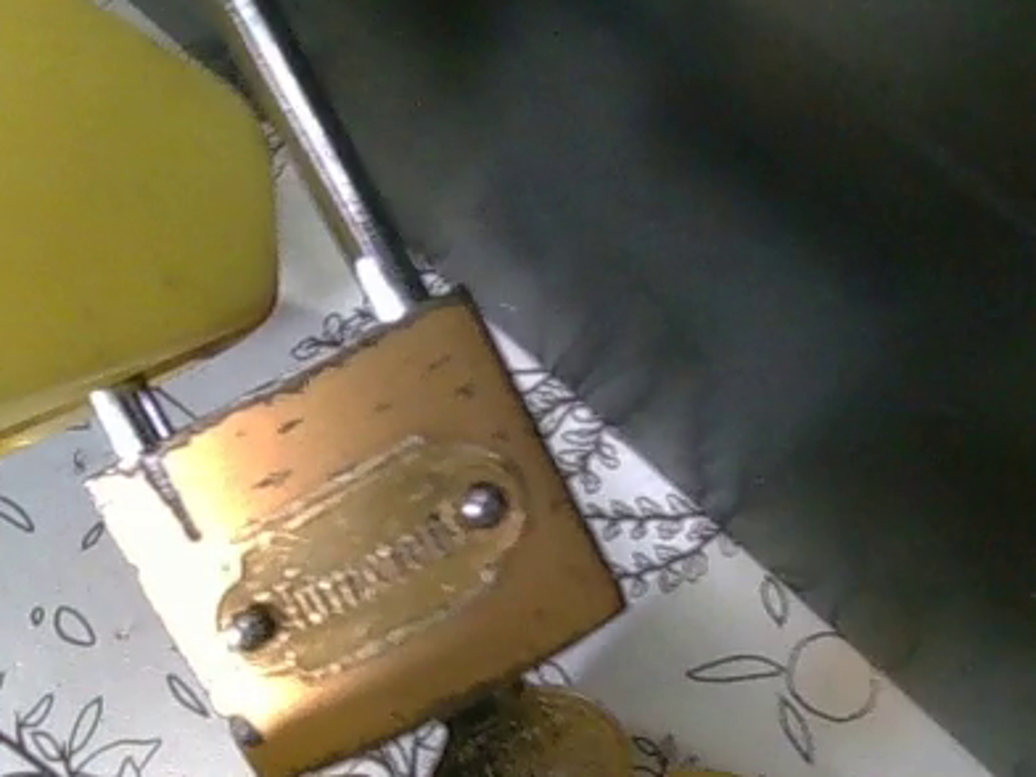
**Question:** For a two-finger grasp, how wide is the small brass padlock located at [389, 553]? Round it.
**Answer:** I'd estimate 3 centimeters.

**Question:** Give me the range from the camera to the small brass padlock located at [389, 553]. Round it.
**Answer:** That's 7 centimeters.

